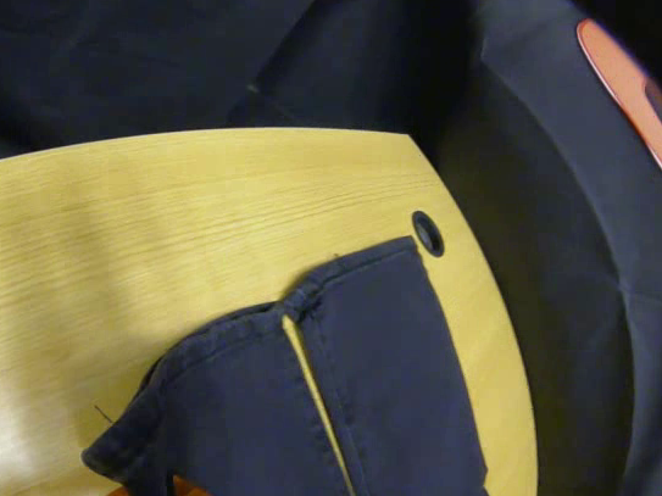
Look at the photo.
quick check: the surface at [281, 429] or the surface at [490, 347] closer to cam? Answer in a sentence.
For the surface at [281, 429] versus the surface at [490, 347], closer to the camera is the surface at [281, 429].

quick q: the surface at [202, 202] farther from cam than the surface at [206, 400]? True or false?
true

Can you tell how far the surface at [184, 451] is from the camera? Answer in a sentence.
The surface at [184, 451] has a depth from the camera of 147 millimeters.

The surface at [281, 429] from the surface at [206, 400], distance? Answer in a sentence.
The distance of the surface at [281, 429] from the surface at [206, 400] is about 48 millimeters.

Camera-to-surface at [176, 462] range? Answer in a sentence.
By my estimate, the surface at [176, 462] is 141 millimeters from the camera.

